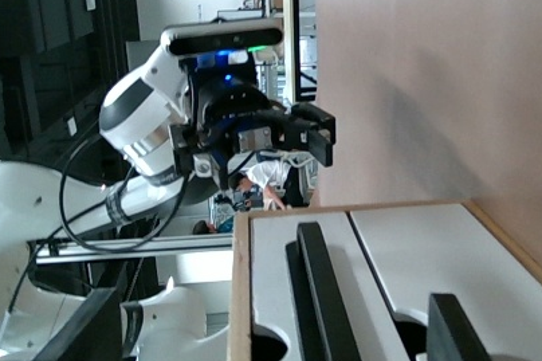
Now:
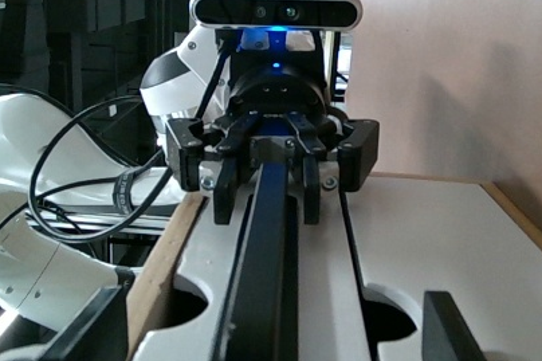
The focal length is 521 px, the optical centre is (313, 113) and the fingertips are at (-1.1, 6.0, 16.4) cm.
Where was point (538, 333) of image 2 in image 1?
[527, 333]
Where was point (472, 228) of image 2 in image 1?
[462, 246]
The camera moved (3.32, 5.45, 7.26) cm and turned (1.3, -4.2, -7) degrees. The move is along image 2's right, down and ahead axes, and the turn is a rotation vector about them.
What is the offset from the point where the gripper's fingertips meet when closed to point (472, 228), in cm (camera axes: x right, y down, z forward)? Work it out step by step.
In image 1: (462, 246)
Lens distortion: small
With the camera's turn undone = (462, 246) rotated by (-1.3, 4.2, 7) degrees = (487, 282)
Shift in y = 282 − 228 = 54 px
Pixels from centre = 282 − 113 = 169 px
Depth = (focal length × move down − pixels from centre × move ahead) ÷ shift = (521 × 5.45 − 169 × 7.26) ÷ 54 = (2839.45 − 1226.94) ÷ 54 = 1612.51 ÷ 54 = 29.9 cm
Right of the camera = (x − centre x) × depth ÷ focal length = (472 − 313) × 29.9 ÷ 521 = 9.1 cm
Down from the camera = (y − centre y) × depth ÷ focal length = (228 − 113) × 29.9 ÷ 521 = 6.6 cm
Offset = (right, down, depth) − fingertips = (9.1, 6.6, 29.9) − (-1.1, 6.0, 16.4) = (10.2, 0.6, 13.5) cm
Would the fingertips close on that exact spot? no
